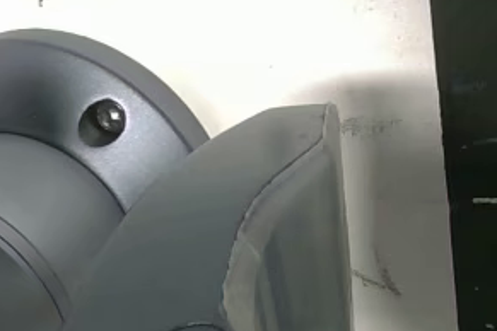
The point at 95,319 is 11.1 cm above the table.
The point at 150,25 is 0.0 cm above the table.
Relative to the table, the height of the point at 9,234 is 5.5 cm.
